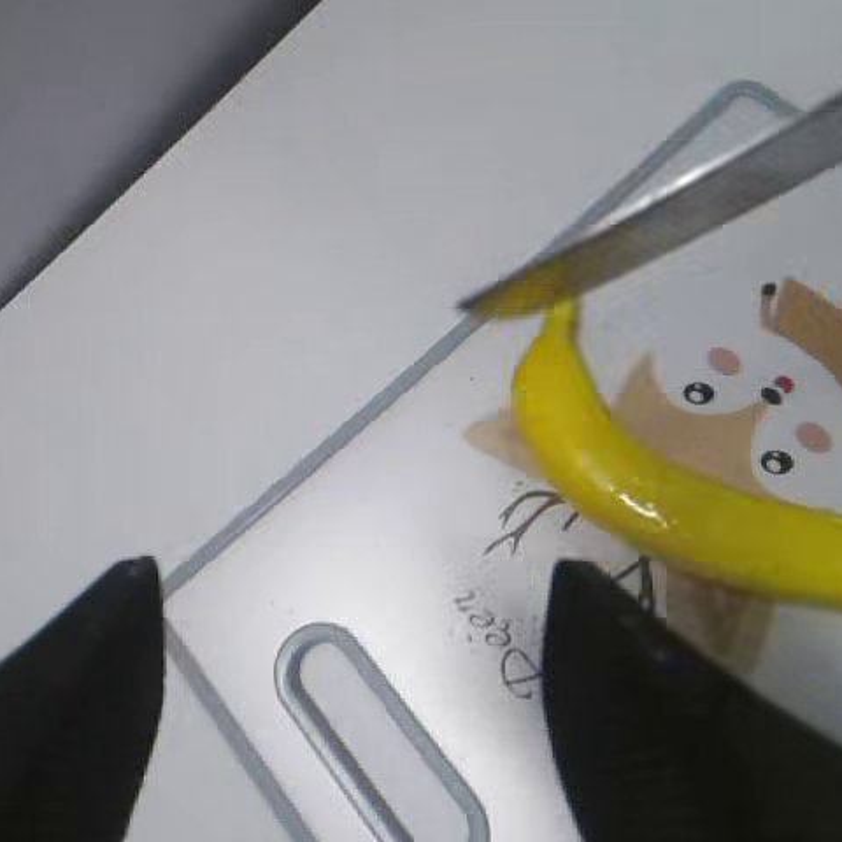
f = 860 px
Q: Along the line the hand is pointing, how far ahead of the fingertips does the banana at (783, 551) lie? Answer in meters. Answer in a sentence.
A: The approach-axis offset between the TCP and the banana at (783, 551) is 0.162 m.
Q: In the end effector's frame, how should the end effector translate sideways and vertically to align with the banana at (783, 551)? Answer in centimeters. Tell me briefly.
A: You'd move 15.2 cm to the right and 8.4 cm down.
